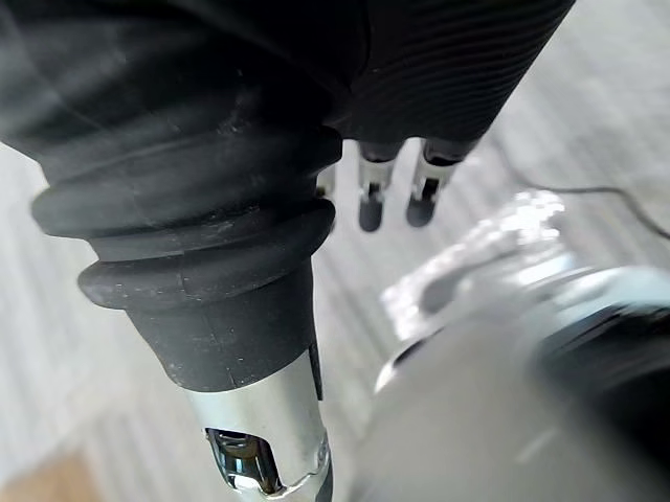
(1) So which is further, the surface at (173,220) or the surface at (479,249)?
Solution: the surface at (479,249)
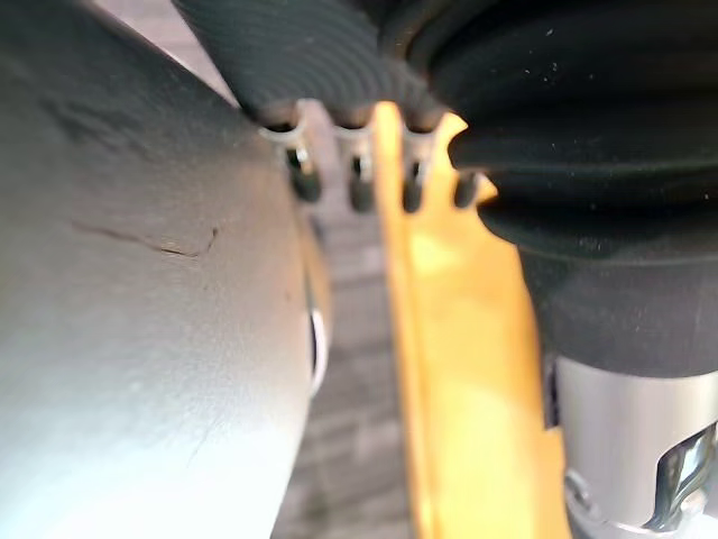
(2) So which is further, the surface at (255,135) or the surface at (190,418)?
Solution: the surface at (255,135)
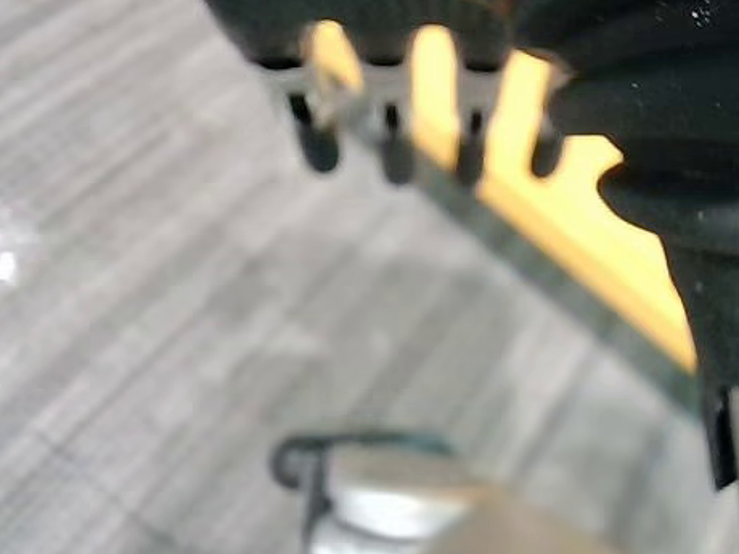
(3) So which is further, the surface at (262,537) or the surface at (102,4)?
Solution: the surface at (102,4)
